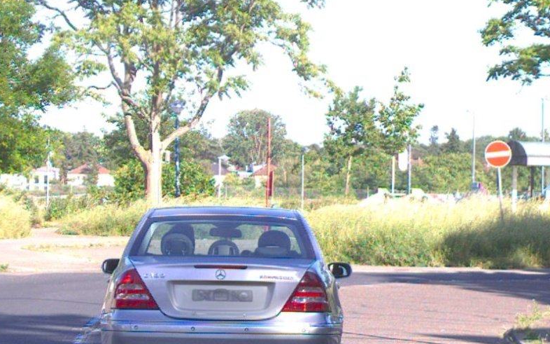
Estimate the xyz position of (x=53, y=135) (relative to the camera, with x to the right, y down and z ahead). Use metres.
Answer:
(-4.65, -0.76, 50.38)

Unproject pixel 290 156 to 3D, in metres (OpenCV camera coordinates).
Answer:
(0.48, -0.46, 73.02)

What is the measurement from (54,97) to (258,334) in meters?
36.1

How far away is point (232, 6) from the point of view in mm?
78065

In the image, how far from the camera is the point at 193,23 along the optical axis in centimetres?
7497

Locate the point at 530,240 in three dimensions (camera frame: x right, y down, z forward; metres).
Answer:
(5.66, 1.52, 53.33)

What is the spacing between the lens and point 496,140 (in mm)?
54428

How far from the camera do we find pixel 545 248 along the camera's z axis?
5321cm

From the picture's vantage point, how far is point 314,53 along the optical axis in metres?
72.8

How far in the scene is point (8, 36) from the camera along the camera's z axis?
51.7m

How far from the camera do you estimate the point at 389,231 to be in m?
55.9

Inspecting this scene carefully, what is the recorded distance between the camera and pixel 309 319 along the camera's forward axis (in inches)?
617

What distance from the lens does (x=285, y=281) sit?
51.4 ft
